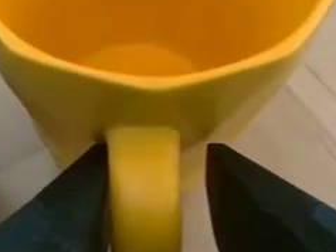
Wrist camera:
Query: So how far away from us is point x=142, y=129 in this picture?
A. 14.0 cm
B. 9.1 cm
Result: B
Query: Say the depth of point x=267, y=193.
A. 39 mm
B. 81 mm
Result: B
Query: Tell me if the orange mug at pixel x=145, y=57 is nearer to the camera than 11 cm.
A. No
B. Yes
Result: A
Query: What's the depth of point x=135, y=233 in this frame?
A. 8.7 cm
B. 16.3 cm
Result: A
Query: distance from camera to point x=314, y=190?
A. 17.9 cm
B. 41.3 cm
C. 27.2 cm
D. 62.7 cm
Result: A
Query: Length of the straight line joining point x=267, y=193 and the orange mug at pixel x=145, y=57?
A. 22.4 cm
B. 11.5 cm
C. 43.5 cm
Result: B
